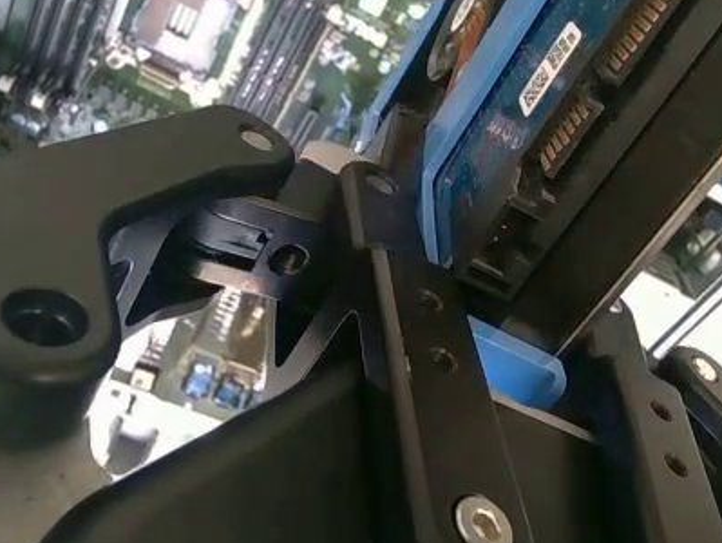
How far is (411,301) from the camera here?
92 mm

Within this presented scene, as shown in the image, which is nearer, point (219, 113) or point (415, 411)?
point (415, 411)

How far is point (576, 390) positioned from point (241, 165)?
0.199ft

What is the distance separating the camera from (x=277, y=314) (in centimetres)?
11.6

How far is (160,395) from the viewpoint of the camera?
0.439 meters

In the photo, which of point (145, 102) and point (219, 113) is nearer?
point (219, 113)

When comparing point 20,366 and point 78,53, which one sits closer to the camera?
point 20,366

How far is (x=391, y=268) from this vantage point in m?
0.096

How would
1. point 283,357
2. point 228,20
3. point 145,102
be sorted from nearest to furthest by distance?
point 283,357
point 228,20
point 145,102

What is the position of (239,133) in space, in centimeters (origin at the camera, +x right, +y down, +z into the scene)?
(-1.8, -2.1, 10.8)

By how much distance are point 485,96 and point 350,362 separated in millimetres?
60

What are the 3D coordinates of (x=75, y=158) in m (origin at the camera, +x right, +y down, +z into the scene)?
(-0.034, -0.014, 0.090)

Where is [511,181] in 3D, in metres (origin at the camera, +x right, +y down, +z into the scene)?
(0.022, -0.013, 0.104)

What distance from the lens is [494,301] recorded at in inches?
4.32

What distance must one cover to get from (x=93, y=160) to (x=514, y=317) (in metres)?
0.063

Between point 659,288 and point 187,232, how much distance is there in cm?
31.2

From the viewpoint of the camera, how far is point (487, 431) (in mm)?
78

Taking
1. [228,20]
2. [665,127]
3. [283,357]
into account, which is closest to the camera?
[665,127]

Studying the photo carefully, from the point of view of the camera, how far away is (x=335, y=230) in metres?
0.111

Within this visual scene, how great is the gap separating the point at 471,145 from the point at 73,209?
2.66 inches

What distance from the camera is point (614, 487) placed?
8.7cm

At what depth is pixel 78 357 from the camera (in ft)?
0.229
